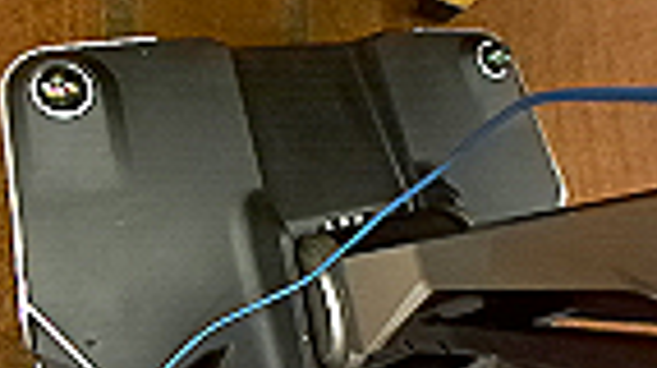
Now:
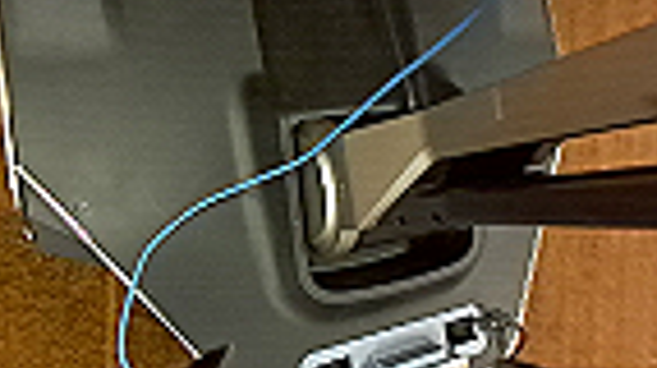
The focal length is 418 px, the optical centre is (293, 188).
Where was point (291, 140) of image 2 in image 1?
[294, 257]
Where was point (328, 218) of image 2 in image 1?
[335, 340]
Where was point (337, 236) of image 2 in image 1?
[346, 358]
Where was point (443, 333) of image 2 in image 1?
out of view
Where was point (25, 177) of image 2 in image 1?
[35, 315]
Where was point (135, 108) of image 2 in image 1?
[142, 235]
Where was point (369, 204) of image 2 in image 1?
[373, 332]
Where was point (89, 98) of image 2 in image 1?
[98, 231]
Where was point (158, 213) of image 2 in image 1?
[166, 341]
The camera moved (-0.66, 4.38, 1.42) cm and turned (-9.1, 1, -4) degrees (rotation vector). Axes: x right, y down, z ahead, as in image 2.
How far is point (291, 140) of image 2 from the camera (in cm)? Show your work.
Same point in image 1: (294, 257)
Lens distortion: small
Without the rotation = (294, 257) rotated by (9.1, -1, 4) degrees = (284, 190)
Disparity in y = 190 − 140 = 50 px
Pixels from centre = 190 − 188 = 2 px
Depth = (focal length × move down − pixels from centre × move ahead) / disparity = (418 × 4.38 − 2 × 1.42) / 50 = (1830.84 − 2.84) / 50 = 1828 / 50 = 36.6 cm
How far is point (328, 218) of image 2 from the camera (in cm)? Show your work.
Same point in image 1: (335, 340)
Lens distortion: small
Without the rotation = (335, 340) rotated by (9.1, -1, 4) degrees = (318, 270)
Disparity in y = 270 − 218 = 52 px
Pixels from centre = 270 − 188 = 82 px
Depth = (focal length × move down − pixels from centre × move ahead) / disparity = (418 × 4.38 − 82 × 1.42) / 52 = (1830.84 − 116.44) / 52 = 1714.4 / 52 = 33.0 cm
